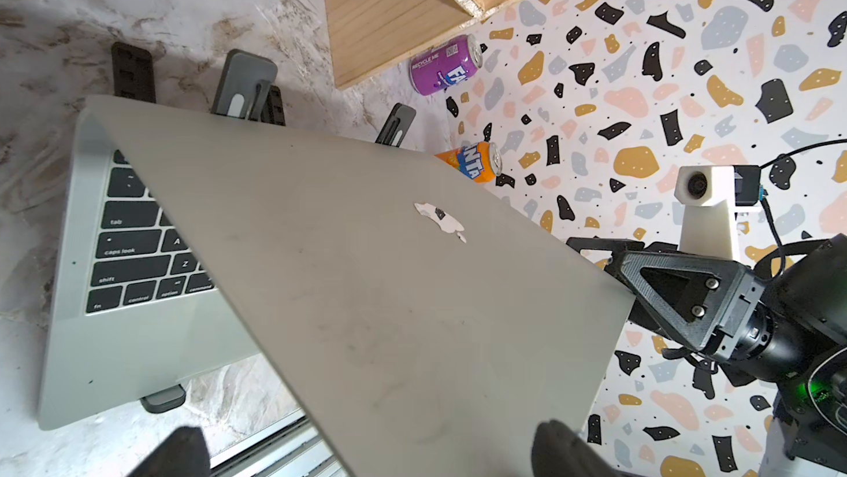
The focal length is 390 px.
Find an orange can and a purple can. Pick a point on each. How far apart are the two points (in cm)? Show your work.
Orange can: pixel (478, 159), depth ≈ 63.1 cm
Purple can: pixel (450, 63), depth ≈ 63.5 cm
Offset in the image plane ≈ 15.5 cm
Depth offset = 63.5 − 63.1 = 0.4 cm
Straight-line distance = √(offset in the image plane² + depth offset²) = √(15.5² + 0.4²) = 15.5 cm
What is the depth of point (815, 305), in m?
0.304
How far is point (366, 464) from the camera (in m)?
0.082
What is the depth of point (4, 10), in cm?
26.8
